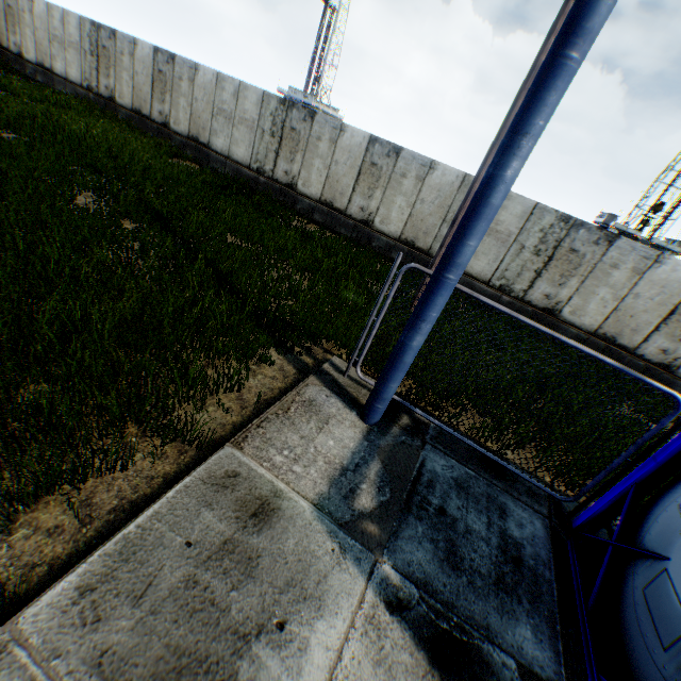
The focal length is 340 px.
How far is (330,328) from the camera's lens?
6.68 meters

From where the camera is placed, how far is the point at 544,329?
4.14 m

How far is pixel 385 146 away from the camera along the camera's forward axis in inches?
477

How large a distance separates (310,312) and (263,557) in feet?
15.9

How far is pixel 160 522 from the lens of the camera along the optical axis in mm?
2951

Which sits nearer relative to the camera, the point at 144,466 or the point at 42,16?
the point at 144,466

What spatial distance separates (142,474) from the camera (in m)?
3.42

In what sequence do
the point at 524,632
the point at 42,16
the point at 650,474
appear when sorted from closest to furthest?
the point at 524,632, the point at 650,474, the point at 42,16

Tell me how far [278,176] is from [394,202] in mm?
5213

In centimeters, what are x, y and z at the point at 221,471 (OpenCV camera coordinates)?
(-123, 137, 354)

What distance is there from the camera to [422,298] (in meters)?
3.99

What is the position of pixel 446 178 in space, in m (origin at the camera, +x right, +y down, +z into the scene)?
(3.61, -5.54, 11.62)

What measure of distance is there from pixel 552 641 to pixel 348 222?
12921 millimetres

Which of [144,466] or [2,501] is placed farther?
[144,466]

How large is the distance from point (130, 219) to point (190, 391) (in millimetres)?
5983

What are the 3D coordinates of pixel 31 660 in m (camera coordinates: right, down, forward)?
(-1.90, 1.96, 2.09)

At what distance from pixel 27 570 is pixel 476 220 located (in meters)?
4.62

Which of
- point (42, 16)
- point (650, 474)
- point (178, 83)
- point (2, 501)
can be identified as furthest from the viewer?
point (42, 16)

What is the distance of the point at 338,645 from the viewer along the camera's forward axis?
268cm

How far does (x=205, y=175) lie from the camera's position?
13719 millimetres

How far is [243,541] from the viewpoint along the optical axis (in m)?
3.06

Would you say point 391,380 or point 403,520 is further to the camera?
point 391,380

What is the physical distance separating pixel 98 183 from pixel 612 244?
1492cm
